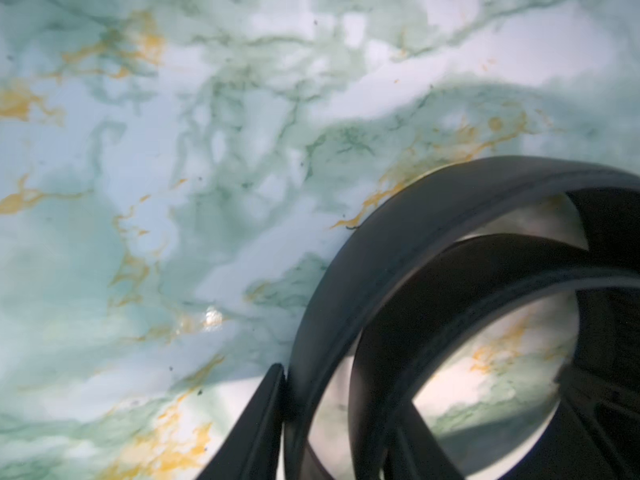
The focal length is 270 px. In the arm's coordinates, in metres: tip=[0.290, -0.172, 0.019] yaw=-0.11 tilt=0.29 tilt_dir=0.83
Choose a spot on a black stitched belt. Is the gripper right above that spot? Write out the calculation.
Black stitched belt: at (638, 367)
Where the gripper would land: (320, 360)
Offset right in the image ≈ 0.122 m
Offset up in the image ≈ -0.005 m
Image right, in the arm's axes = (cos(yaw), sin(yaw)) = (cos(-0.11), sin(-0.11)) = (0.994, -0.110)
Image up, in the arm's axes = (-sin(yaw), cos(yaw)) = (0.110, 0.994)
Move = offset right · image right + offset up · image up = 0.122 · (0.994, -0.110) + (-0.005) · (0.110, 0.994) = (0.121, -0.018) m
Target = tip + move = (0.290, -0.172) + (0.121, -0.018) = (0.411, -0.190) m
Length of the move = √(0.121² + (-0.018)²) = 0.122 m
Lined up (within 0.02 m)? 0.122 ≥ 0.02, so no
